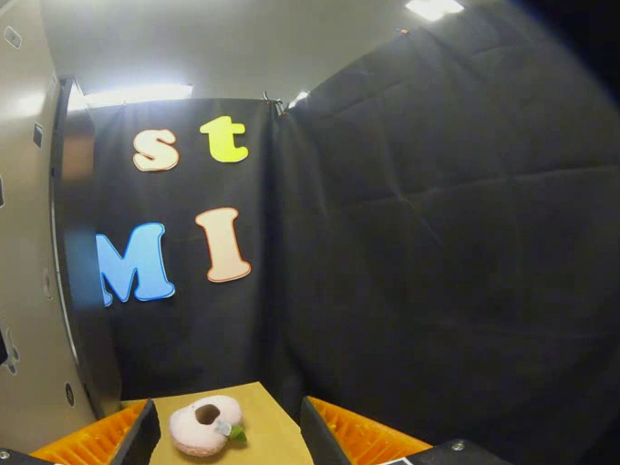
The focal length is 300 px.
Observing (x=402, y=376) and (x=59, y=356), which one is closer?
(x=59, y=356)

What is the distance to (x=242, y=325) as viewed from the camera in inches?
37.15

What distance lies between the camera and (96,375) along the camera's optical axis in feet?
1.188

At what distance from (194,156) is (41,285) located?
2.965ft

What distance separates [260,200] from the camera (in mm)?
1101

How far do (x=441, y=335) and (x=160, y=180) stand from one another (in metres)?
1.057

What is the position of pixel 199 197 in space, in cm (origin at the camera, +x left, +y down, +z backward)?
(39.7, -15.4, -101.0)

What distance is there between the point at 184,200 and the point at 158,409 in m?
0.812

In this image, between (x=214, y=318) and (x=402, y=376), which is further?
(x=214, y=318)

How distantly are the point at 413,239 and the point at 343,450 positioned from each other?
2.130ft

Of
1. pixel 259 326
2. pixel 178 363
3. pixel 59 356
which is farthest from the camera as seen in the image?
pixel 259 326

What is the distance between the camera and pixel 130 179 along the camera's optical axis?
923 mm

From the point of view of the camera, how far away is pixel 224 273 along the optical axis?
96.7 centimetres

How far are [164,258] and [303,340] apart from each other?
580 mm

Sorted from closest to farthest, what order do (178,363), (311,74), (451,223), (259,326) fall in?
(451,223) < (178,363) < (259,326) < (311,74)

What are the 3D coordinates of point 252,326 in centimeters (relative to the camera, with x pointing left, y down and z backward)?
(19.4, 37.5, -95.7)

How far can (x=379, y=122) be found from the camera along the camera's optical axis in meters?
0.767

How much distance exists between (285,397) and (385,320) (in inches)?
22.54

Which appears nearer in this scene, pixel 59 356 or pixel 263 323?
pixel 59 356

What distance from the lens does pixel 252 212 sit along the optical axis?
107.2 cm

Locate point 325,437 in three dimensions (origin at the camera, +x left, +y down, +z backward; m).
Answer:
(-0.015, 0.099, -0.099)

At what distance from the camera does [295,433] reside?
0.538 metres

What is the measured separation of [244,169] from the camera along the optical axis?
3.670 ft
